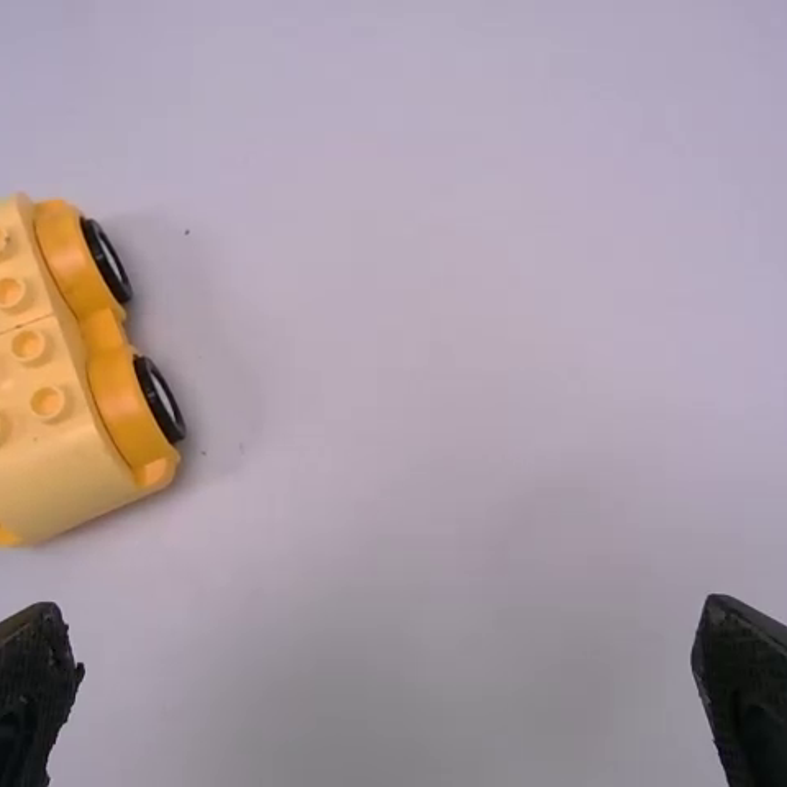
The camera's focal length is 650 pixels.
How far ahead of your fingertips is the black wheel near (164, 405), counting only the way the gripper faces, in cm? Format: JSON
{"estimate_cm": 8.5}
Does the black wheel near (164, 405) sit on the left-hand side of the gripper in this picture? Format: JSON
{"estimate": true}
